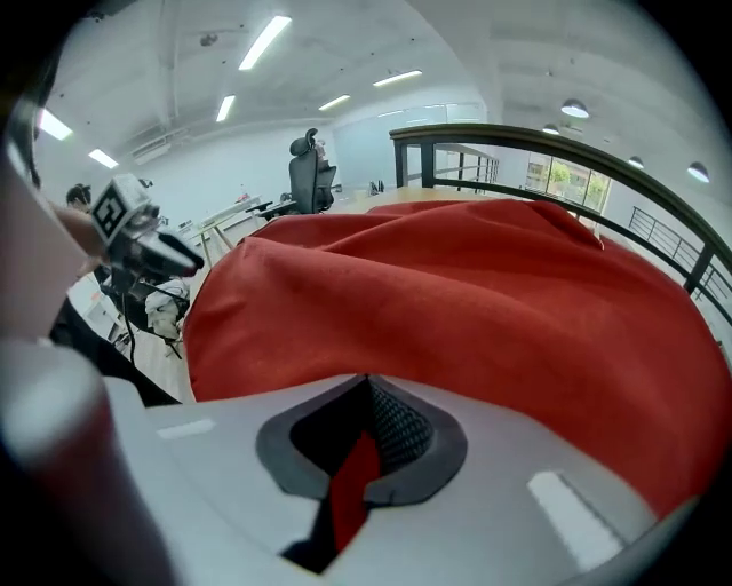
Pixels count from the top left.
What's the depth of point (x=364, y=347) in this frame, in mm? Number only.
130
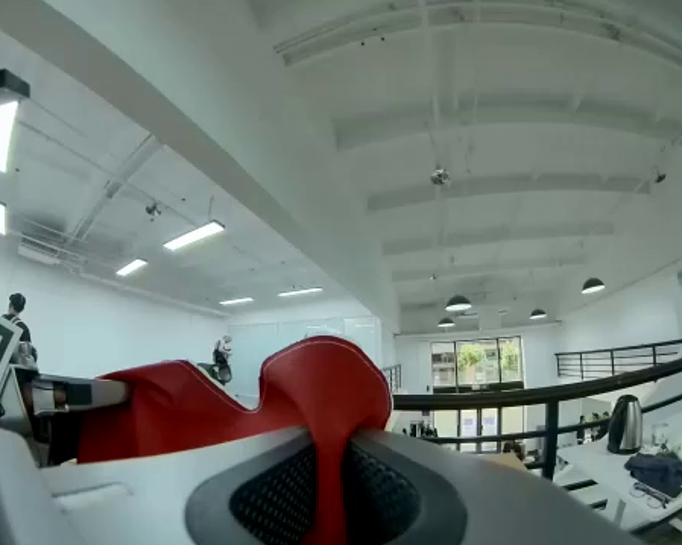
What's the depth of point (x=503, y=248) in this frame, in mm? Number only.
4487
